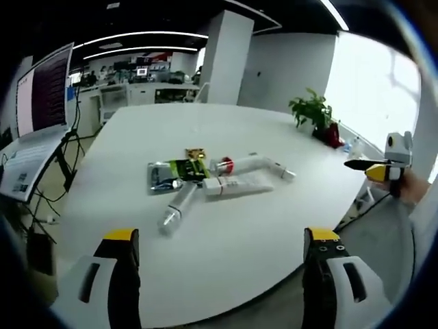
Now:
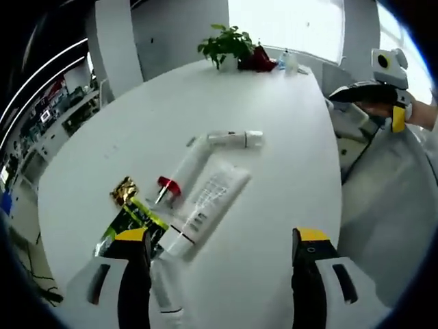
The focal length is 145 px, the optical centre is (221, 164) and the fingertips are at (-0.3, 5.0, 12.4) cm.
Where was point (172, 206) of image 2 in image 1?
[220, 174]
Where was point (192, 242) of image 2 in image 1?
[220, 193]
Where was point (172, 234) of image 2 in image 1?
[215, 180]
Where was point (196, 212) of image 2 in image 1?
[235, 180]
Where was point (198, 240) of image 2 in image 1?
[225, 194]
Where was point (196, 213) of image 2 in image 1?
[235, 181]
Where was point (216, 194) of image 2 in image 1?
[250, 182]
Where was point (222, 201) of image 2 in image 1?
[250, 187]
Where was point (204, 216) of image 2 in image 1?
[237, 185]
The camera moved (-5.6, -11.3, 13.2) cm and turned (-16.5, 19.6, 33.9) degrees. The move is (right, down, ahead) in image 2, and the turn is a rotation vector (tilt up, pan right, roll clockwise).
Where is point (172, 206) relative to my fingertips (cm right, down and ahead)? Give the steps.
Match in image 1: (220, 174)
Lens distortion: small
Corrected for the turn = (220, 174) rotated by (16.5, -19.6, -33.9) degrees = (164, 147)
Shift in y = 147 - 206 = -59 px
Pixels from centre = 147 - 164 = -17 px
Depth = (focal length × move down - pixels from centre × move ahead) / shift = (145 × (-11.3) - (-17) × 13.2) / (-59) = (-1638.5 - (-224.4)) / (-59) = -1414.1 / (-59) = 24.0 cm
Right of the camera ≈ -8.9 cm
Down from the camera ≈ 7.5 cm
Offset = (right, down, depth) - fingertips = (-8.9, 7.5, 24.0) - (-0.3, 5.0, 12.4) = (-8.6, 2.5, 11.6) cm
Between the fingers? no
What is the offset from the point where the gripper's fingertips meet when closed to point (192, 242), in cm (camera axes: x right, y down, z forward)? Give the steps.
Match in image 1: (220, 193)
Lens distortion: too large to triangulate
Depth ≈ 17.6 cm
Right of the camera ≈ -4.0 cm
Down from the camera ≈ 10.8 cm
Offset = (right, down, depth) - fingertips = (-4.0, 10.8, 17.6) - (-0.3, 5.0, 12.4) = (-3.7, 5.8, 5.2) cm
Between the fingers? no
